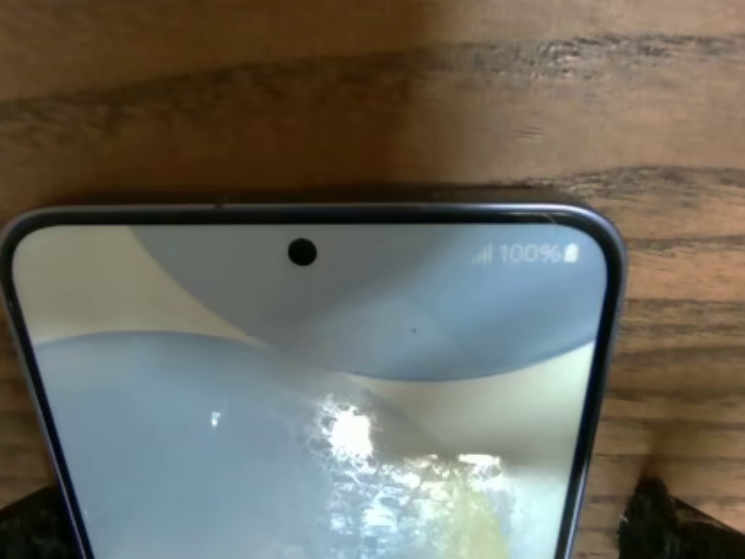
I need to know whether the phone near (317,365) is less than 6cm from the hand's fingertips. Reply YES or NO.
YES
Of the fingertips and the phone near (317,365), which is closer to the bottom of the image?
the fingertips
